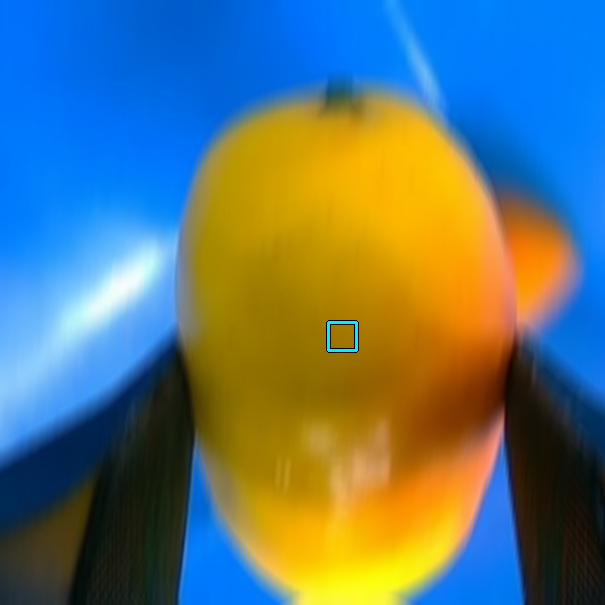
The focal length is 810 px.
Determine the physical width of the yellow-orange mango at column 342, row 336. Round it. It's about 0.05 m across.
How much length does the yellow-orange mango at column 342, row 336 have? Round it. It's 0.09 m long.
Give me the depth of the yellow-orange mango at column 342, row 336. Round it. Somewhere near 0.11 m.
